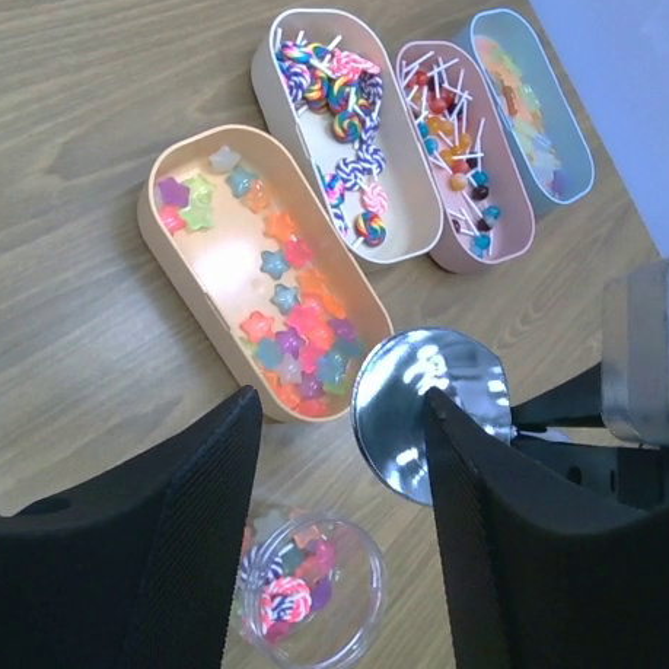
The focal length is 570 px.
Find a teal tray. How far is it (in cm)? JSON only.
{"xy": [585, 174], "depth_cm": 56.1}
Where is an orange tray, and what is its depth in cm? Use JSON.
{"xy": [191, 282], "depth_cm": 32.6}
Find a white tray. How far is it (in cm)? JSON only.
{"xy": [268, 45], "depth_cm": 37.5}
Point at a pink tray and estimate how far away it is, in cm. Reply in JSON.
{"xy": [512, 248], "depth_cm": 49.7}
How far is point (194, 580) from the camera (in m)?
0.092
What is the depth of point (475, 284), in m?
0.502
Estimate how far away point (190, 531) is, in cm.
9.0
